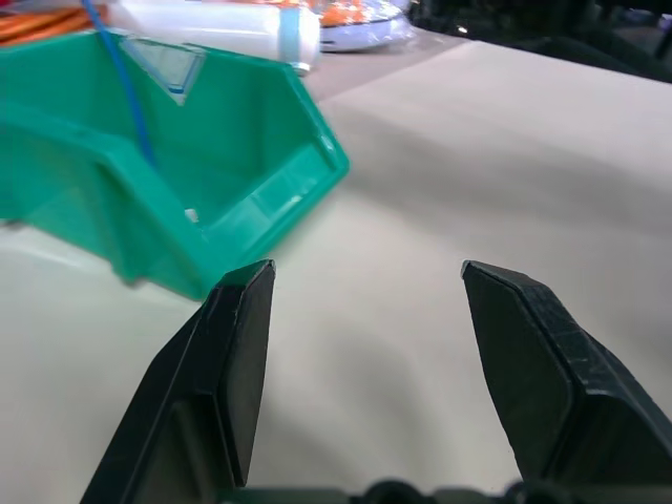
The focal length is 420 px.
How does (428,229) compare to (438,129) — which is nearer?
(428,229)

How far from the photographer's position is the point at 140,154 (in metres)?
0.149

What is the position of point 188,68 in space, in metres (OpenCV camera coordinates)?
(-0.082, -0.104, 0.230)

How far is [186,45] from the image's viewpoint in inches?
8.92

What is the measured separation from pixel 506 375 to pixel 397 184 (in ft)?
0.649

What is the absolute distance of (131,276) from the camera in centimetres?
18.3

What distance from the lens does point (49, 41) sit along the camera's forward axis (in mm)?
209

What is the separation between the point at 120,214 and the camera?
0.162 meters

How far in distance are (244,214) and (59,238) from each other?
0.103m

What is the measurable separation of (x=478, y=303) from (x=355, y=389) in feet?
0.233

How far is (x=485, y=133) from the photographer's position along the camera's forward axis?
0.335 m

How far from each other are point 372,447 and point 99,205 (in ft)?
0.445

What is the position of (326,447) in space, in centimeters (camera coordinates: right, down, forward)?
(-0.3, 6.3, 13.2)

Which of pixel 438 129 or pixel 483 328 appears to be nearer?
pixel 483 328

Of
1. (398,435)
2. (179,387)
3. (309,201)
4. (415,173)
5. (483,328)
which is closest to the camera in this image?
(179,387)

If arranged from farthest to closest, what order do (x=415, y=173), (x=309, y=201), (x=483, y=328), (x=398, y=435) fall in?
(x=415, y=173) > (x=309, y=201) > (x=398, y=435) > (x=483, y=328)

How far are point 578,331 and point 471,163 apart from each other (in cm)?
24.6

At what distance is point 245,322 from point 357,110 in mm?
316

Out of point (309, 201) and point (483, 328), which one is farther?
point (309, 201)

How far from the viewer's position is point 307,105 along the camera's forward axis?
0.218 metres

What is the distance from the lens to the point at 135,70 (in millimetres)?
240

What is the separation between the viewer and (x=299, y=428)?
13.7 centimetres

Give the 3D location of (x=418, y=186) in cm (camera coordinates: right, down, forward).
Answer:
(5.3, -4.3, 26.6)
